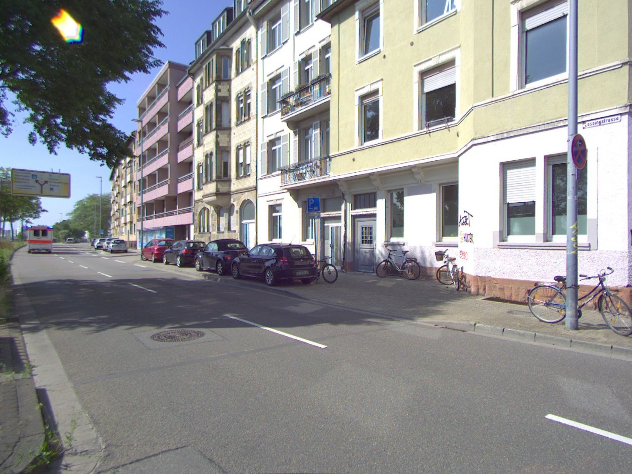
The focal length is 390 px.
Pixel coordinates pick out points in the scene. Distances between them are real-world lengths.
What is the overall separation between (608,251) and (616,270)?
405 mm

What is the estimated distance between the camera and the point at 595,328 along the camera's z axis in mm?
6937

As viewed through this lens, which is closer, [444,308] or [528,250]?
[444,308]

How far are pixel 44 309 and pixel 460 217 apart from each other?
11.2 meters

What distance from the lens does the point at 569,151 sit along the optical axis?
6.97m

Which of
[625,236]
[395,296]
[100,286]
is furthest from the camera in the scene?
[100,286]

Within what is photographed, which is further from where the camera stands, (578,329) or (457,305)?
(457,305)

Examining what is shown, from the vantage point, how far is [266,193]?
74.6ft

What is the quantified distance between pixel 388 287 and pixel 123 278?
32.7 feet

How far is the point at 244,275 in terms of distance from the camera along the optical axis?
15.5 metres

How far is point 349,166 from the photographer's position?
1627cm

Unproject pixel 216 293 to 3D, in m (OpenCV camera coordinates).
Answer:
(-2.87, 1.56, 11.07)

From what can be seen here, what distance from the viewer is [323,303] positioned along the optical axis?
10067mm

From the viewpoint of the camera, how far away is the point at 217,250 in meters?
16.5

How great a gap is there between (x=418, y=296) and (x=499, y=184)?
357cm

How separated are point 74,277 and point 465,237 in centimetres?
1394

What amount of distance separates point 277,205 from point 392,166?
10997 mm

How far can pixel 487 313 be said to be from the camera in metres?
8.30

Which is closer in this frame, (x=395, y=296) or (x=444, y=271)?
(x=395, y=296)

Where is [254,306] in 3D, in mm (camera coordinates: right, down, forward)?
(-1431, 1562, 9019)

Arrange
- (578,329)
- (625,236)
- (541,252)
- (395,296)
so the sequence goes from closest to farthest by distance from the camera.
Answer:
1. (578,329)
2. (625,236)
3. (541,252)
4. (395,296)

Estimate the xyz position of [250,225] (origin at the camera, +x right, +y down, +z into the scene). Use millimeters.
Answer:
(-4181, -704, 24644)

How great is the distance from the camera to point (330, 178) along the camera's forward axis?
17630mm
